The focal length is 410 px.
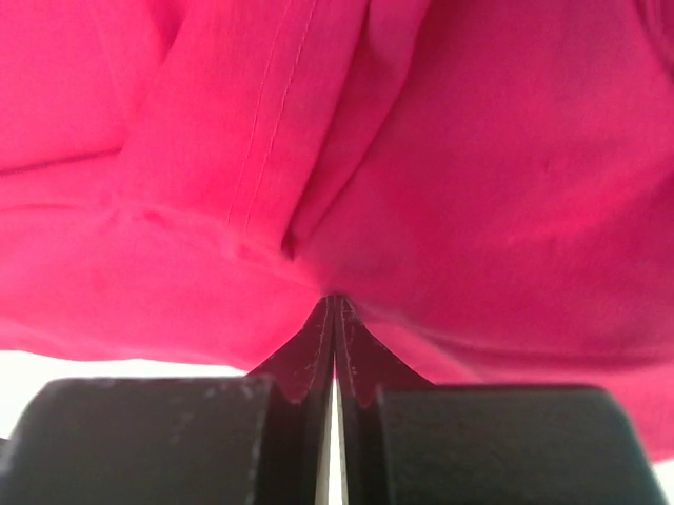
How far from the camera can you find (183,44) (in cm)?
11.3

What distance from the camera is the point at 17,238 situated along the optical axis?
19.8 cm

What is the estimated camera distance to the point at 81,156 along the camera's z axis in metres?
0.163

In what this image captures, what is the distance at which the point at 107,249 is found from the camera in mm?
184

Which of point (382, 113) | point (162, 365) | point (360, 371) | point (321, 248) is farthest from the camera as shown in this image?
point (162, 365)

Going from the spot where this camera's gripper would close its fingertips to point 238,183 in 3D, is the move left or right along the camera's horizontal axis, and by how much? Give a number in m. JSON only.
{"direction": "left", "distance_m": 0.030}

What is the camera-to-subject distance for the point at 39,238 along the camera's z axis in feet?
0.633

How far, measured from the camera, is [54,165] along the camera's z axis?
0.168 metres

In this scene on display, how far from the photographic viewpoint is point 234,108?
0.119m

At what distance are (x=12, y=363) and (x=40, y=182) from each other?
21.4cm

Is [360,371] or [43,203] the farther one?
[43,203]

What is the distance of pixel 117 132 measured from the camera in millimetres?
149

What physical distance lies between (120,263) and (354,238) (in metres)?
0.117

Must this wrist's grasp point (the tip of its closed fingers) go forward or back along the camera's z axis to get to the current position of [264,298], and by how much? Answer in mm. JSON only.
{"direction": "forward", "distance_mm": 24}

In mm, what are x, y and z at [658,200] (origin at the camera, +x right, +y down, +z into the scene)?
(80, -15, 102)

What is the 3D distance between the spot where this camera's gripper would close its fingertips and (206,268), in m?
0.061

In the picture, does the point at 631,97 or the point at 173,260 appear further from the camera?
the point at 173,260

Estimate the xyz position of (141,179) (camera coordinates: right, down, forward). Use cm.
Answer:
(-6.7, -2.7, 13.9)

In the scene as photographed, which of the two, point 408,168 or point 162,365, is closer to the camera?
point 408,168

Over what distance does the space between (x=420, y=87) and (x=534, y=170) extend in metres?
0.037

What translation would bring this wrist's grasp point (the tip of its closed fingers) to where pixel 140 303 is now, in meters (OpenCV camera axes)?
(-0.094, 0.004, 0.047)

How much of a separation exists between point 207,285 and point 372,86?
11.3 cm

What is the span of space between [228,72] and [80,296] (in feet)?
0.504

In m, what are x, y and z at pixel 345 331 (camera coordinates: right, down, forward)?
(0.002, 0.019, 0.107)

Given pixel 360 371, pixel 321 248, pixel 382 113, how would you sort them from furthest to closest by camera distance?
pixel 321 248, pixel 382 113, pixel 360 371

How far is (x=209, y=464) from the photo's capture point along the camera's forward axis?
0.030m
